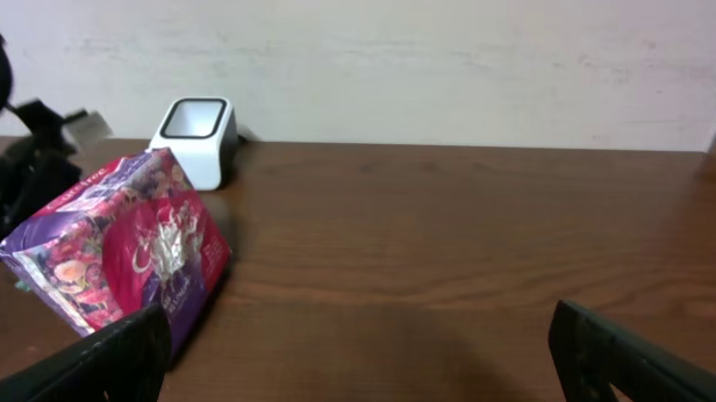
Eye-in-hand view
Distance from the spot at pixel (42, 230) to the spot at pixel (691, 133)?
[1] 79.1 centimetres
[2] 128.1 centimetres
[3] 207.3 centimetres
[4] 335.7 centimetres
1
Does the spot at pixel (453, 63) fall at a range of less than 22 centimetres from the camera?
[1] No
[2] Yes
1
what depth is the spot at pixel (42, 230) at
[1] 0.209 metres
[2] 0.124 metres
1
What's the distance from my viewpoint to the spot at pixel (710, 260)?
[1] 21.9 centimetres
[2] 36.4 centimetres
2
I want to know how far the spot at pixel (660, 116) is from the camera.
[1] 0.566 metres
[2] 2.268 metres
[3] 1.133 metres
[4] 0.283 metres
1
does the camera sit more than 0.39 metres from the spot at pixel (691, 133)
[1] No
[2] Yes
2
